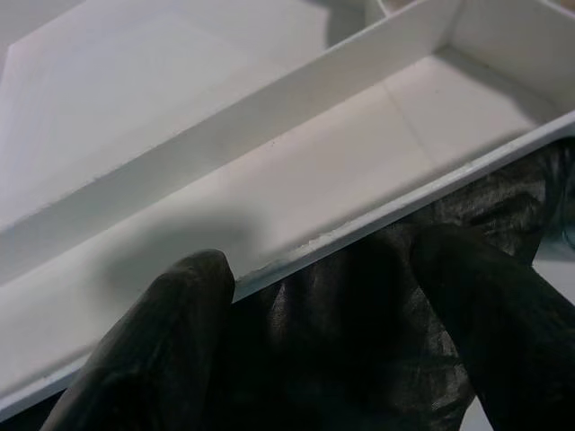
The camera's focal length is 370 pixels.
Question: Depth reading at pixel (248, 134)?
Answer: It's 0.14 meters away.

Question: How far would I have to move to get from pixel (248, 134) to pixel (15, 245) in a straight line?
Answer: It's about 0.10 meters.

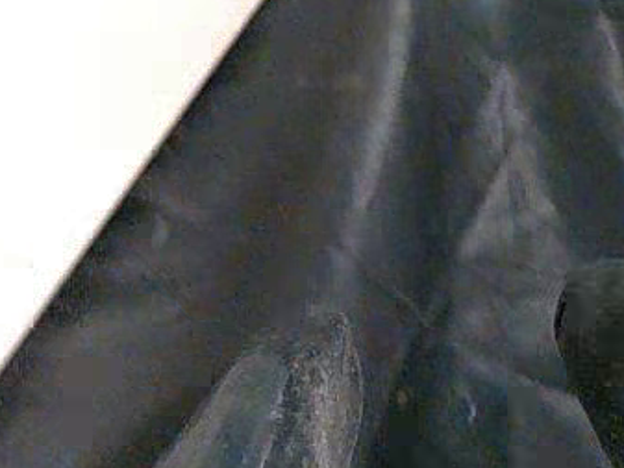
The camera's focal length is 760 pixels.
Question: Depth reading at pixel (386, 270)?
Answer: It's 0.16 meters away.

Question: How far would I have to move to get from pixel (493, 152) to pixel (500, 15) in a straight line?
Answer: It's about 0.05 meters.

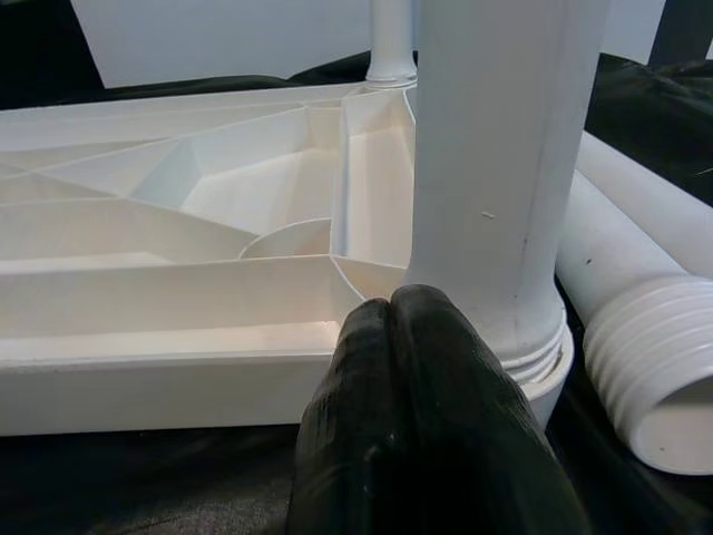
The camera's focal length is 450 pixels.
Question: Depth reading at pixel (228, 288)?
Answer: It's 0.15 meters away.

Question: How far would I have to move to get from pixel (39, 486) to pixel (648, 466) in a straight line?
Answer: It's about 0.18 meters.

